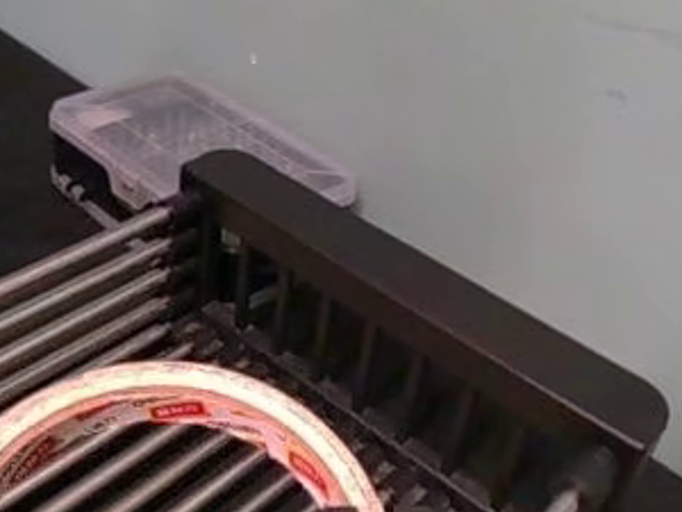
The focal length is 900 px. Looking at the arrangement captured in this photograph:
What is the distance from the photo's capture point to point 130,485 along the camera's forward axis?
1.121 feet

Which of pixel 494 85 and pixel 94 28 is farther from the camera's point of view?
pixel 94 28

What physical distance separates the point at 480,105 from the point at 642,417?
0.561 ft

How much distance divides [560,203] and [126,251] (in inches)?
7.33

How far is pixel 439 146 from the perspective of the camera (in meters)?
0.428

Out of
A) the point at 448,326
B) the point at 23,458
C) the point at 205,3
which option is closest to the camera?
the point at 23,458

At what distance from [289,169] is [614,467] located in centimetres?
23.9

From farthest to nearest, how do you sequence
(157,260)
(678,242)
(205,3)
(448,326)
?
(205,3)
(157,260)
(678,242)
(448,326)

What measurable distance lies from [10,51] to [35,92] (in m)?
0.069

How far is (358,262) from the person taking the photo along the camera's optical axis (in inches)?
13.20

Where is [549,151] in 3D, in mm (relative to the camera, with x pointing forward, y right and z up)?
(385, 89, 45)

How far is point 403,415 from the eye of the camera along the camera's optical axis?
0.349 m

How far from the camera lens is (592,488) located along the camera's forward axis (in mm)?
269

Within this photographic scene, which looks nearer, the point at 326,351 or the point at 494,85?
the point at 326,351

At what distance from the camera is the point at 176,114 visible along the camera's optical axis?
495mm

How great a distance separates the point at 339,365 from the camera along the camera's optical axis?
0.372 m

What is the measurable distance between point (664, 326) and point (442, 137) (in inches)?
5.24

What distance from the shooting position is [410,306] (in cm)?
31.8

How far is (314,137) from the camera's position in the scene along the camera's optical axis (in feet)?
1.607

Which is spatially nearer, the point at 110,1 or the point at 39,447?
the point at 39,447

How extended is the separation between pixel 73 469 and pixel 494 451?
0.519ft

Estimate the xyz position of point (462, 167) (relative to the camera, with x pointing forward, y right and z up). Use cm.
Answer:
(42.3, 5.7, 4.2)

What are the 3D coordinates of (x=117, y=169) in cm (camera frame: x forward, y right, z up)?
(45.2, -11.3, 4.4)
